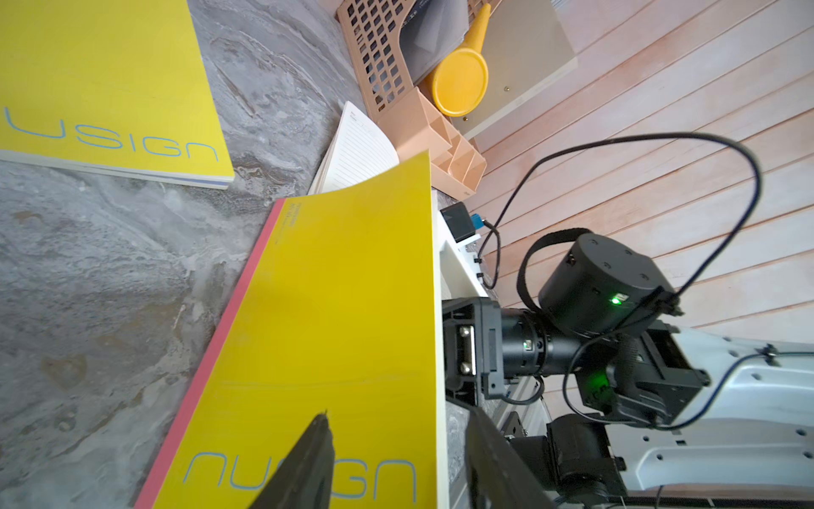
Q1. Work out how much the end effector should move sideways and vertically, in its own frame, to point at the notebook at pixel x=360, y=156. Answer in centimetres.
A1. The sideways and vertical offset from the gripper's axis to the notebook at pixel x=360, y=156 is 5.0cm to the left and 3.4cm up.

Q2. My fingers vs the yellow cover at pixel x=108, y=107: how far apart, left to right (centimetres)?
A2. For the yellow cover at pixel x=108, y=107: 18.0cm to the left.

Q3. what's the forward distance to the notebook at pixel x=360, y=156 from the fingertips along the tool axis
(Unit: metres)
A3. Something like 0.324m.

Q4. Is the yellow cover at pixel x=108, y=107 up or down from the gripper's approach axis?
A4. For pointing at the yellow cover at pixel x=108, y=107, the required vertical shift in the end effector's frame is up.

